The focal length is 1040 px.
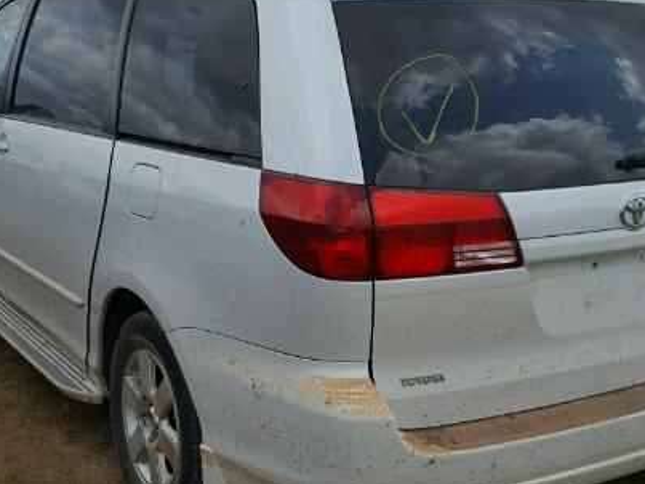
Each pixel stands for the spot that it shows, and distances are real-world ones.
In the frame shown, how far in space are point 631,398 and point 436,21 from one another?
1.12 meters

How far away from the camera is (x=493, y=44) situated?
268cm

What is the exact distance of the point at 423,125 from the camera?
251 centimetres

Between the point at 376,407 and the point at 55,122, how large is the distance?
1.88 m

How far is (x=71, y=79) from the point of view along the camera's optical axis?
12.2 feet

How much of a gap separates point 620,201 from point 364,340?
77 centimetres

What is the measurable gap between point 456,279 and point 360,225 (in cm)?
27

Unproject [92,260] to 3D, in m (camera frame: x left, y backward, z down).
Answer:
(0.73, -3.31, 0.06)

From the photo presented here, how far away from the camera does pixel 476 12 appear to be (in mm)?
2702

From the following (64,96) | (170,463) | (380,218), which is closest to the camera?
(380,218)

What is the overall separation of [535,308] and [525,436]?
1.03 ft

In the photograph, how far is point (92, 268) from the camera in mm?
3310

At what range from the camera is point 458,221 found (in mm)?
2422

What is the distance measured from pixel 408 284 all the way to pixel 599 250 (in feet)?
1.77

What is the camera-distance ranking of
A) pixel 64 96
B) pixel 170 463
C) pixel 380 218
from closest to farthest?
pixel 380 218, pixel 170 463, pixel 64 96

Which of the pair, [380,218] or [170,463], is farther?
[170,463]

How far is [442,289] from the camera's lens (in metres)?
2.43

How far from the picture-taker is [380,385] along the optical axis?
2.45m

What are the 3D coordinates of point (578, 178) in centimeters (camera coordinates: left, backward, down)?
(-64, -259, -16)

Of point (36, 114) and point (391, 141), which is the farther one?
point (36, 114)

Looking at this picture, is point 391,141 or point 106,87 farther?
point 106,87

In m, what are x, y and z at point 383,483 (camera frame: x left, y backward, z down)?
(-0.14, -2.42, 0.56)

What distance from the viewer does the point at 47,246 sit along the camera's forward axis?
368 centimetres
